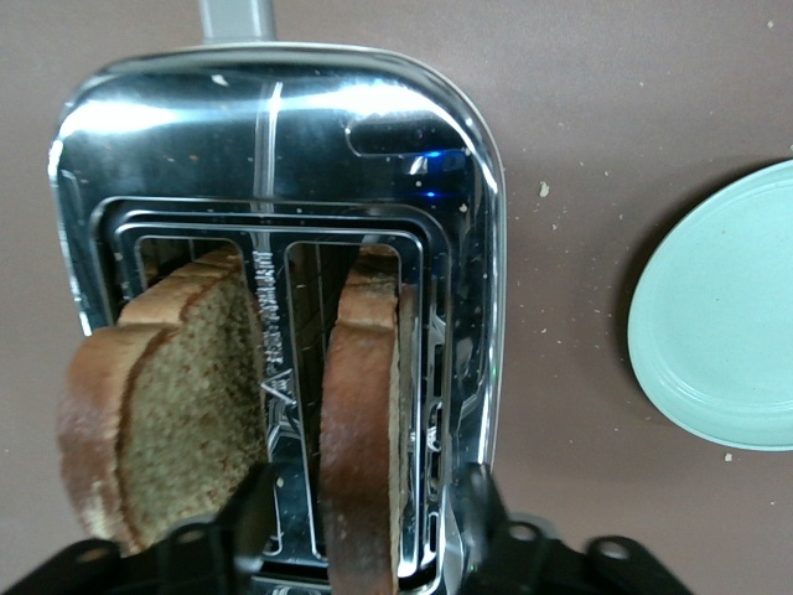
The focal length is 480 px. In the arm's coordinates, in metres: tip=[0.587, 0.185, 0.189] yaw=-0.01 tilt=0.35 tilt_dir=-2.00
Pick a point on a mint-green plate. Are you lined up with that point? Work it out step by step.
Mint-green plate: at (711, 309)
Spot straight below the gripper: (370, 484)
Offset right in the image ≈ 0.190 m
Offset up in the image ≈ -0.009 m, ignoring height (the point only appears above the landing spot because of the viewpoint)
Image right, in the arm's axes = (cos(yaw), sin(yaw)) = (cos(-0.01), sin(-0.01)) = (1.000, -0.010)
Image up, in the arm's axes = (-sin(yaw), cos(yaw)) = (0.010, 1.000)
Move = offset right × image right + offset up × image up = 0.190 × (1.000, -0.010) + (-0.009) × (0.010, 1.000) = (0.190, -0.011) m
Target = tip + move = (0.587, 0.185) + (0.190, -0.011) = (0.777, 0.174) m
Distance to move = √(0.190² + (-0.011)²) = 0.190 m
Lined up (within 0.02 m)? 0.190 ≥ 0.02, so no
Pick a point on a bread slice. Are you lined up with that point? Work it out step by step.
Bread slice: at (161, 424)
Spot straight below the gripper: (370, 484)
Offset right in the image ≈ -0.062 m
Offset up in the image ≈ 0.030 m
Image right, in the arm's axes = (cos(yaw), sin(yaw)) = (cos(-0.01), sin(-0.01)) = (1.000, -0.010)
Image up, in the arm's axes = (-sin(yaw), cos(yaw)) = (0.010, 1.000)
Move = offset right × image right + offset up × image up = -0.062 × (1.000, -0.010) + 0.030 × (0.010, 1.000) = (-0.062, 0.031) m
Target = tip + move = (0.587, 0.185) + (-0.062, 0.031) = (0.525, 0.216) m
Distance to move = √((-0.062)² + 0.031²) = 0.069 m
Lined up (within 0.02 m)? 0.069 ≥ 0.02, so no
